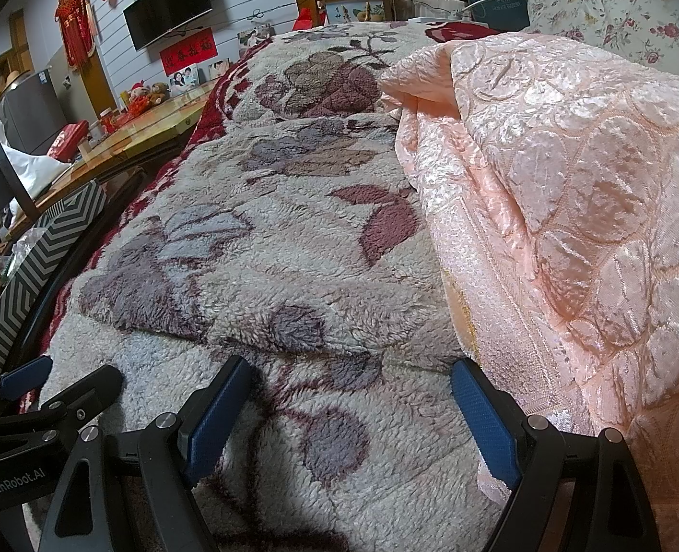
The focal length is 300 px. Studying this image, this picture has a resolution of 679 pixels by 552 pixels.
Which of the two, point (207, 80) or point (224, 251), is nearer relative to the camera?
point (224, 251)

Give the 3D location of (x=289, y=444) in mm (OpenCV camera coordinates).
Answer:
(-18, 59, 92)

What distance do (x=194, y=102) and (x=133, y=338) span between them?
0.703 metres

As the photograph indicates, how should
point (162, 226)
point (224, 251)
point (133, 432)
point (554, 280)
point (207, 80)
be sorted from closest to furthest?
point (133, 432) < point (554, 280) < point (224, 251) < point (162, 226) < point (207, 80)

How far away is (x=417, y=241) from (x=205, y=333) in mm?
117

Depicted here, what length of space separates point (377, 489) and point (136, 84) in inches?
105.81

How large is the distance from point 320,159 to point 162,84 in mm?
2306

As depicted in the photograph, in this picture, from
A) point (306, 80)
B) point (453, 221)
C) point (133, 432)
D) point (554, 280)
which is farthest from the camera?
point (306, 80)

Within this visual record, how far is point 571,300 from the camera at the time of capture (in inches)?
3.57

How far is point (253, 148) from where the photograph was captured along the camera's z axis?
0.266m

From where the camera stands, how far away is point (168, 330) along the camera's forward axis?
4.80 inches

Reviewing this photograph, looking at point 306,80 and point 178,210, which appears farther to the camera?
point 306,80

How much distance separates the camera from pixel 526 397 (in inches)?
2.96

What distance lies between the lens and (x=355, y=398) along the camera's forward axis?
10.2cm

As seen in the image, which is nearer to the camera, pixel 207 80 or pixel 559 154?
pixel 559 154

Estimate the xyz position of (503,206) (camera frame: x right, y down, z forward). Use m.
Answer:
(0.077, -0.034, 0.122)

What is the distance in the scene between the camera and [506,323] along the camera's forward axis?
0.294 feet

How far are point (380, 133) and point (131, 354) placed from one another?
10.73 inches

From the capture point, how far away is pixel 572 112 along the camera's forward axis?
0.067 metres

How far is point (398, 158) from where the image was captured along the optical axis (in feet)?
0.709

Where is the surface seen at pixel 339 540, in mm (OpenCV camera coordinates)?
(-1, 84, 67)

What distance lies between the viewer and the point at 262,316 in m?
0.115

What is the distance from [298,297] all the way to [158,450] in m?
0.079
